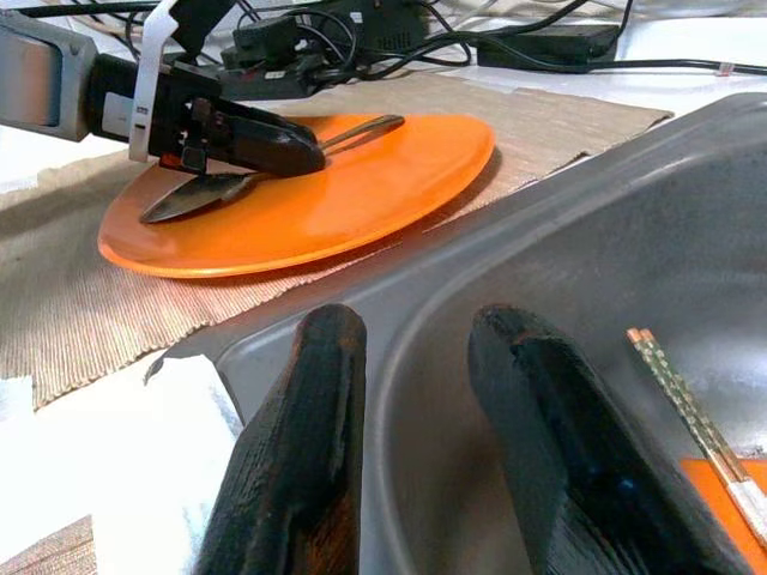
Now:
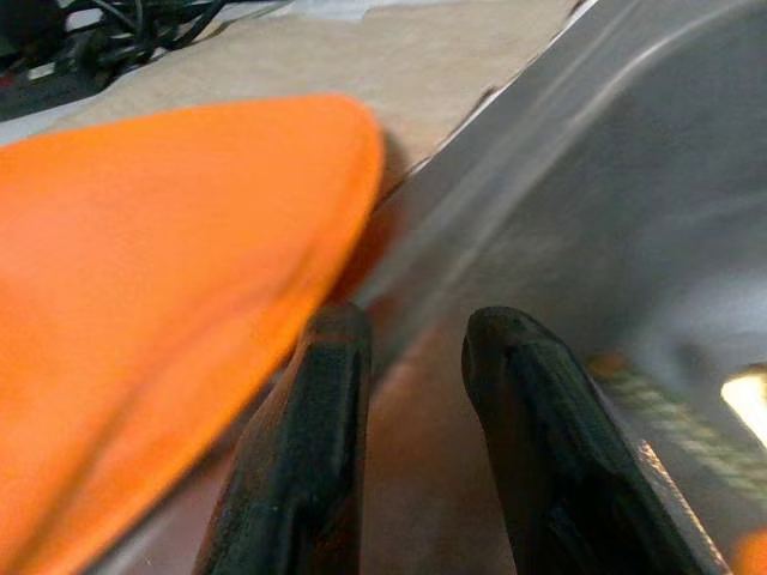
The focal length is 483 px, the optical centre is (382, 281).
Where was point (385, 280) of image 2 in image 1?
[500, 227]
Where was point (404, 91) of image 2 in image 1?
[530, 143]
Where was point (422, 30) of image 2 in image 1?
[551, 109]
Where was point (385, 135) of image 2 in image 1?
[513, 164]
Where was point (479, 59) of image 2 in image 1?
[584, 135]
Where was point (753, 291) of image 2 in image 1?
[749, 351]
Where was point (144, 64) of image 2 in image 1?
[344, 84]
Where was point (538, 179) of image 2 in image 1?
[598, 206]
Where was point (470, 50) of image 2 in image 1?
[580, 129]
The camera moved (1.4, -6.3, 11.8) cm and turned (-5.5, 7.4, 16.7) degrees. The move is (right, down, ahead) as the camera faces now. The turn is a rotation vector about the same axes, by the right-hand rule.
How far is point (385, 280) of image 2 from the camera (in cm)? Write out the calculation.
Match in image 1: (500, 227)
Lens distortion: small
With the camera's turn undone = (500, 227) rotated by (5.5, -7.4, -16.7) degrees = (411, 159)
Parallax in y = 159 - 280 = -121 px
Pixels from centre = 159 - 281 = -122 px
Depth = (focal length * move down - pixels from centre * move ahead) / parallax = (483 * (-6.3) - (-122) * 11.8) / (-121) = (-3042.9 - (-1439.6)) / (-121) = -1603.3 / (-121) = 13.3 cm
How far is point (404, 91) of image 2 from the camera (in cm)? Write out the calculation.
Match in image 1: (530, 143)
Lens distortion: small
With the camera's turn undone = (530, 143) rotated by (5.5, -7.4, -16.7) degrees = (416, 67)
Parallax in y = 67 - 91 = -24 px
Pixels from centre = 67 - 281 = -214 px
Depth = (focal length * move down - pixels from centre * move ahead) / parallax = (483 * (-6.3) - (-214) * 11.8) / (-24) = (-3042.9 - (-2525.2)) / (-24) = -517.7 / (-24) = 21.6 cm
